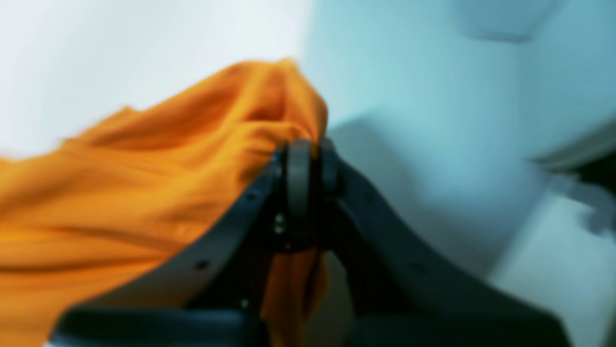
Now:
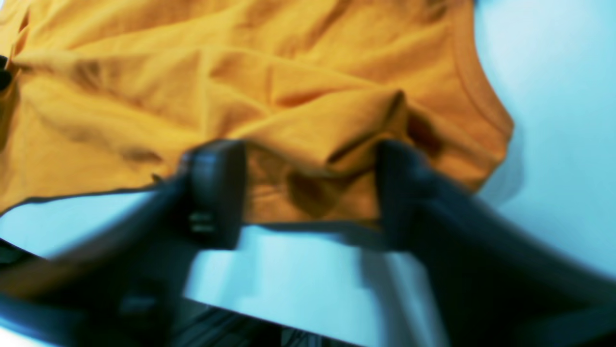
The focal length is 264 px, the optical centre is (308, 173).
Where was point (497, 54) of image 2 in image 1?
out of view
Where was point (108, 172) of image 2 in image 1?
out of view
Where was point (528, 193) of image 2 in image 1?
out of view
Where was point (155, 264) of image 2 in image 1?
on the gripper
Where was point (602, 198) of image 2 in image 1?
out of view
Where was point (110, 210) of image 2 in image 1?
out of view
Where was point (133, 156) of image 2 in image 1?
out of view
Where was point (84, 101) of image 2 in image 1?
out of view
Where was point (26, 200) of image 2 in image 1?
out of view
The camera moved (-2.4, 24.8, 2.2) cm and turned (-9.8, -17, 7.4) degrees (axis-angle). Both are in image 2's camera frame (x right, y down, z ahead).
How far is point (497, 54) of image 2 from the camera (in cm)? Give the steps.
Same point in image 1: out of view, so can't triangulate
Depth ≈ 13.3 cm
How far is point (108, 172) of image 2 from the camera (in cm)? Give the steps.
Same point in image 1: out of view, so can't triangulate
Depth ≈ 19.4 cm
